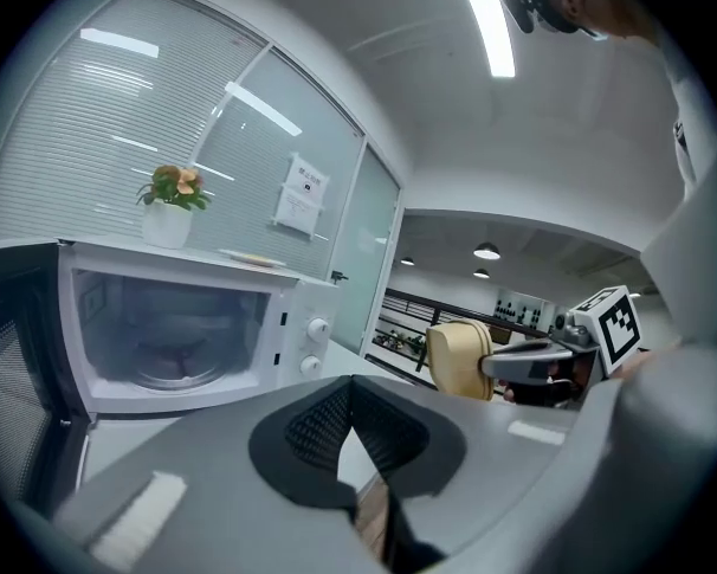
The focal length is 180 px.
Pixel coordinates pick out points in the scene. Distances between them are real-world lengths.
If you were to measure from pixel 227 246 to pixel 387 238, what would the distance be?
176.1 cm

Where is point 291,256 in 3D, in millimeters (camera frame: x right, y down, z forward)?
(-449, -209, 1145)

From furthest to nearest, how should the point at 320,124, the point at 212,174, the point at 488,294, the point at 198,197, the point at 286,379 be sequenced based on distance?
1. the point at 488,294
2. the point at 320,124
3. the point at 212,174
4. the point at 286,379
5. the point at 198,197

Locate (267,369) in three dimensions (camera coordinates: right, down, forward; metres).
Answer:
(-0.164, 0.152, 0.286)

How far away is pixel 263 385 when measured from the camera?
0.917 feet

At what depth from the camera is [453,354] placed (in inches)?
7.55

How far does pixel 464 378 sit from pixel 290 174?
4.161 feet

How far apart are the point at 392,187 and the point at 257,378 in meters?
2.29

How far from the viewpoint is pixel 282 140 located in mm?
859

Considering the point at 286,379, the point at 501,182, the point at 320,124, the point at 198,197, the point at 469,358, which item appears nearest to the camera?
the point at 469,358

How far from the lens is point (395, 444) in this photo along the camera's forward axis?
0.200 ft

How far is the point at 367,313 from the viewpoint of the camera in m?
2.18

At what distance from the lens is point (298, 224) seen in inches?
44.20

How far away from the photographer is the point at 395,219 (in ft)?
7.15

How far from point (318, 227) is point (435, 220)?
446.5cm

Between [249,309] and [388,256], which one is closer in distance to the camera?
[249,309]

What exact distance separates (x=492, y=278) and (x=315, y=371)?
5569mm

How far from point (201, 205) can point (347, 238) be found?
137.8cm

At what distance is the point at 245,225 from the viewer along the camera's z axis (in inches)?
33.64

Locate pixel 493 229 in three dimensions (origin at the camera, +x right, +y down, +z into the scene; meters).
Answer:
(3.518, -1.509, 3.906)

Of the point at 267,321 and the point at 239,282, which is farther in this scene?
the point at 267,321

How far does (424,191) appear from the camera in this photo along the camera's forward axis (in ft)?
7.12

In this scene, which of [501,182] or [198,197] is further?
[501,182]
